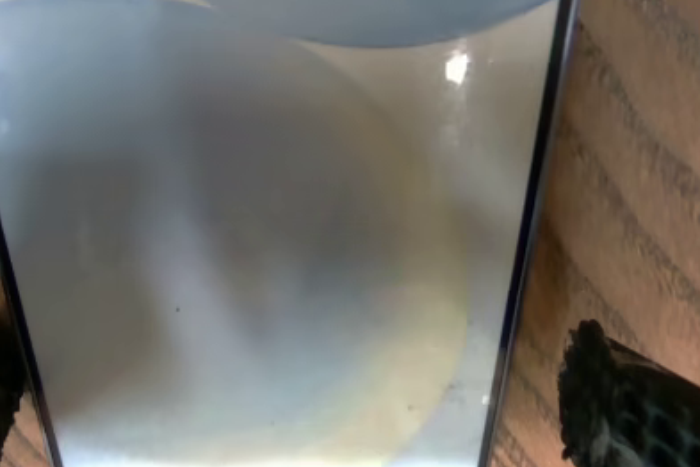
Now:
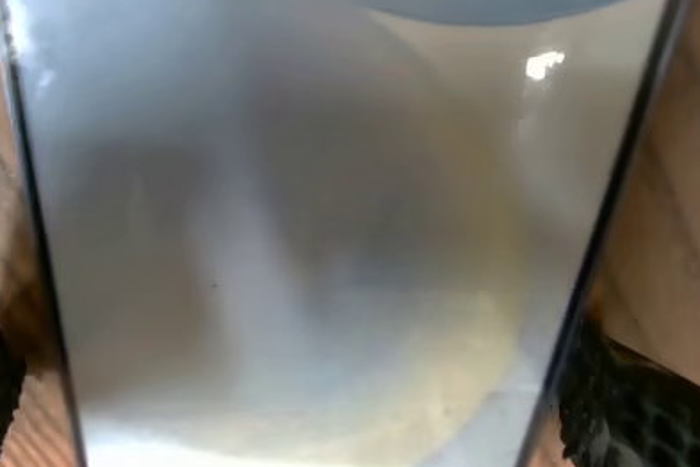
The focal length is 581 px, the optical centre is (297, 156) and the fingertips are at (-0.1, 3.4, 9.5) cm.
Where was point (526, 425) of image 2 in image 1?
[485, 411]
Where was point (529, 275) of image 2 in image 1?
[468, 269]
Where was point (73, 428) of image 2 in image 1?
[50, 447]
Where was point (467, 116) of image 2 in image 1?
[394, 129]
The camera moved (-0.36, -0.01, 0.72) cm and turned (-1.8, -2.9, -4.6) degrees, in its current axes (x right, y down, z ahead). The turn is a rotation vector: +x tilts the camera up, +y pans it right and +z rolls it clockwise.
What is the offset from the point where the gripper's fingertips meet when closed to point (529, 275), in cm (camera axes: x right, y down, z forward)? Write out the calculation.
Match in image 1: (468, 269)
Lens distortion: small
With the camera's turn undone = (468, 269) rotated by (1.8, 2.9, 4.6) degrees = (490, 266)
Parallax in x = 490 - 529 = -39 px
Pixels from centre = 490 - 297 = 193 px
Depth = (focal length × move right - pixels from centre × move ahead) / parallax = (581 × (-0.36) - 193 × 0.72) / (-39) = (-209.16 - 138.96) / (-39) = -348.12 / (-39) = 8.9 cm
Right of the camera = (x - centre x) × depth / focal length = (529 - 297) × 8.9 / 581 = 3.6 cm
Down from the camera = (y - centre y) × depth / focal length = (275 - 156) × 8.9 / 581 = 1.8 cm
Offset = (right, down, depth) - fingertips = (3.6, 1.8, 8.9) - (-0.1, 3.4, 9.5) = (3.7, -1.6, -0.6) cm
Between the fingers? maybe
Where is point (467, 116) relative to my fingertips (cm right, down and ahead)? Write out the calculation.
Match in image 1: (394, 129)
Lens distortion: small
With the camera's turn undone = (394, 129) rotated by (1.8, 2.9, 4.6) degrees = (427, 119)
Parallax in x = 427 - 467 = -40 px
Pixels from centre = 427 - 297 = 130 px
Depth = (focal length × move right - pixels from centre × move ahead) / parallax = (581 × (-0.36) - 130 × 0.72) / (-40) = (-209.16 - 93.6) / (-40) = -302.76 / (-40) = 7.6 cm
Right of the camera = (x - centre x) × depth / focal length = (467 - 297) × 7.6 / 581 = 2.2 cm
Down from the camera = (y - centre y) × depth / focal length = (116 - 156) × 7.6 / 581 = -0.5 cm
Offset = (right, down, depth) - fingertips = (2.2, -0.5, 7.6) - (-0.1, 3.4, 9.5) = (2.3, -3.9, -1.9) cm
Between the fingers? no
